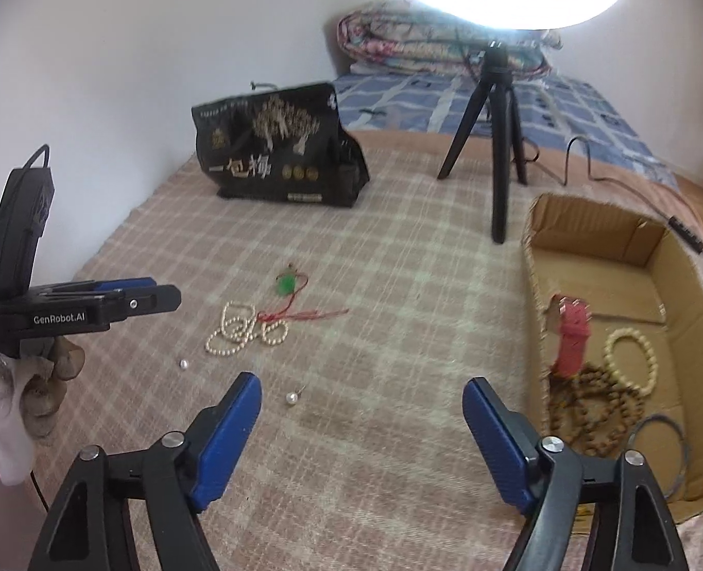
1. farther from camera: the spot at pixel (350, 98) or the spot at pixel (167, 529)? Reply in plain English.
The spot at pixel (350, 98) is farther.
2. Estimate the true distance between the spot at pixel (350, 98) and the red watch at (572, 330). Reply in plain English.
Close to 0.814 meters.
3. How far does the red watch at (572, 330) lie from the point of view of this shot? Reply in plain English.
It's about 0.155 meters away.
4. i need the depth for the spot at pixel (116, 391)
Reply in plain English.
0.243 meters from the camera.
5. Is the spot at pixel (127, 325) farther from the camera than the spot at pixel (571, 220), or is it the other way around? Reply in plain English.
The spot at pixel (127, 325), by depth.
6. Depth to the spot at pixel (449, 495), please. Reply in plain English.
That's 0.157 meters.
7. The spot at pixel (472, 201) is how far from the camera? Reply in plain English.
I'd estimate 0.344 meters.
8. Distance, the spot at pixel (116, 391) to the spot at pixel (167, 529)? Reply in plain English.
Best guess: 0.292 meters.
